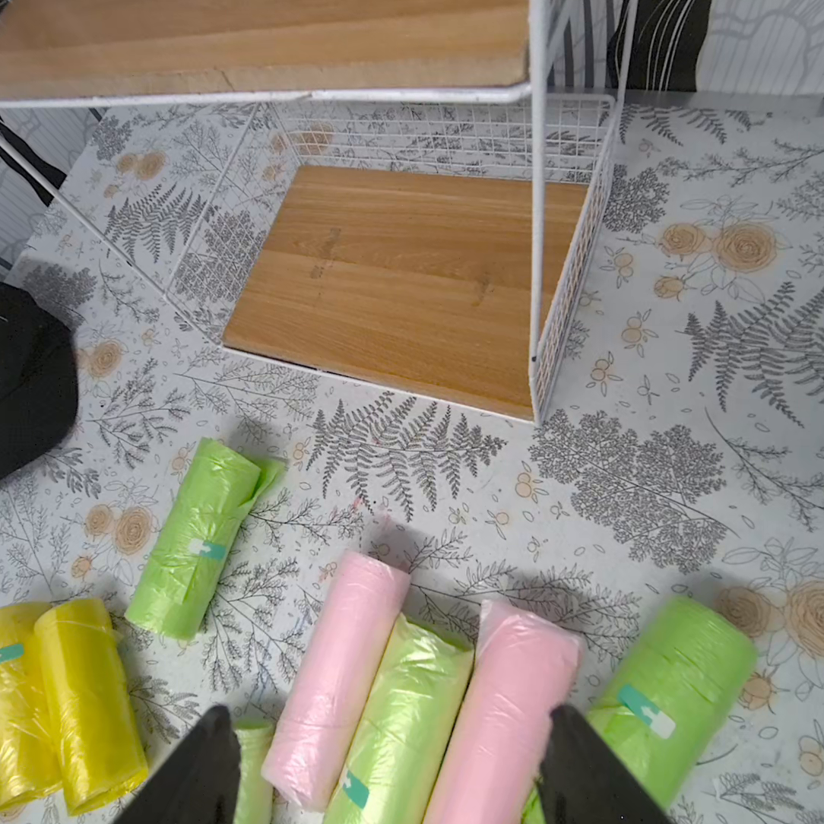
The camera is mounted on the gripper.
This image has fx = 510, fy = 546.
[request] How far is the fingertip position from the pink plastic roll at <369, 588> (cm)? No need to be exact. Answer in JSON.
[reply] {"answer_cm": 24}
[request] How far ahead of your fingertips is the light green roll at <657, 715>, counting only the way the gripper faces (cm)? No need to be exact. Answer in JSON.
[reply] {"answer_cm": 11}
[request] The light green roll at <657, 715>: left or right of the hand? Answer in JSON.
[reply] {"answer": "right"}
